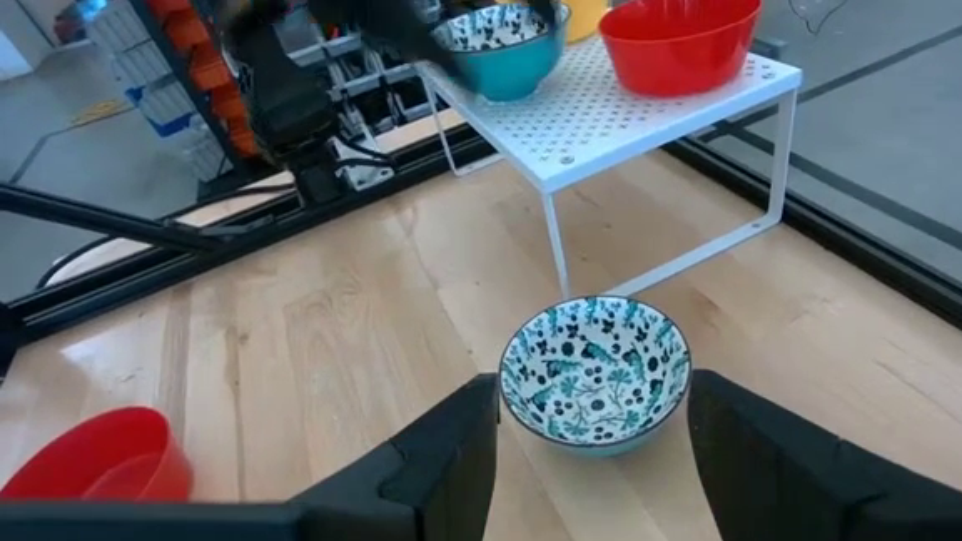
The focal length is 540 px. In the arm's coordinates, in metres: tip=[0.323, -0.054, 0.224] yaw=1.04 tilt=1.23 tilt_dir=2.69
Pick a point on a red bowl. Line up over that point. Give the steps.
Red bowl: pixel (688, 54)
Going straight down, the gripper lands: below the image
Gap right in the image ≈ 0.085 m
Gap up in the image ≈ 0.319 m
Image right, in the arm's axes = (cos(yaw), sin(yaw)) = (cos(1.04), sin(1.04)) = (0.506, 0.862)
Image up, in the arm's axes = (-sin(yaw), cos(yaw)) = (-0.862, 0.506)
Move = gap right × image right + gap up × image up = 0.085 × (0.506, 0.862) + 0.319 × (-0.862, 0.506) = (-0.232, 0.235) m
Goal = tip + move = (0.323, -0.054) + (-0.232, 0.235) = (0.091, 0.181) m
Distance to move = √((-0.232)² + 0.235²) = 0.330 m
Lined up already (within 0.02 m)? 0.330 ≥ 0.02, so no
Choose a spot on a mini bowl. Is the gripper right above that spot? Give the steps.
Mini bowl: pixel (595, 358)
Going straight down, the gripper lands: below the image
Gap right in the image ≈ -0.015 m
Gap up in the image ≈ 0.192 m
Image right, in the arm's axes = (cos(yaw), sin(yaw)) = (cos(1.04), sin(1.04)) = (0.506, 0.862)
Image up, in the arm's axes = (-sin(yaw), cos(yaw)) = (-0.862, 0.506)
Move = gap right × image right + gap up × image up = -0.015 × (0.506, 0.862) + 0.192 × (-0.862, 0.506) = (-0.173, 0.084) m
Goal = tip + move = (0.323, -0.054) + (-0.173, 0.084) = (0.150, 0.030) m
Distance to move = √((-0.173)² + 0.084²) = 0.192 m
Lined up (within 0.02 m)? 0.192 ≥ 0.02, so no
